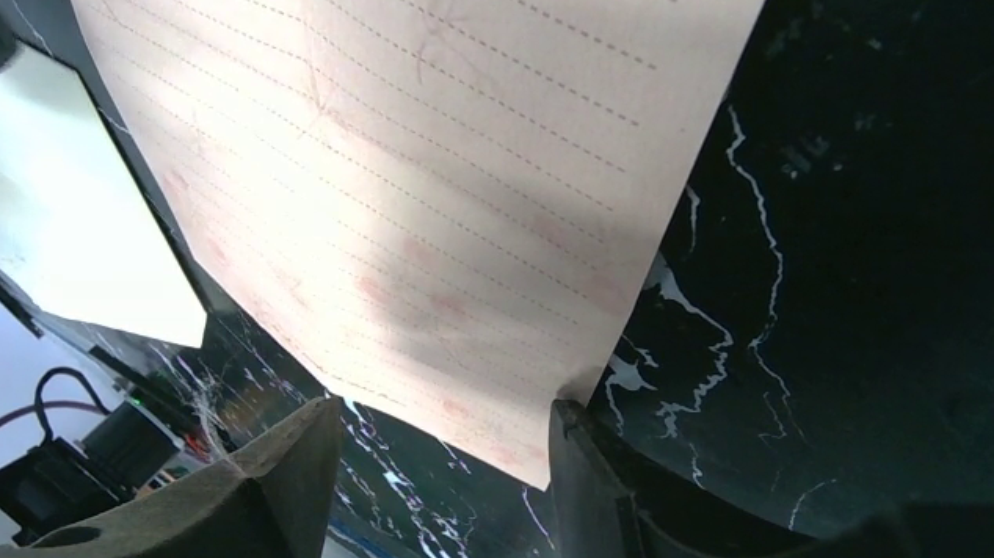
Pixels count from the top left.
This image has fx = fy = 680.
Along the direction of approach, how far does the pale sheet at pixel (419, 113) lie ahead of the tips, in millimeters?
12 mm

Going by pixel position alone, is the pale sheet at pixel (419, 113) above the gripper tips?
yes

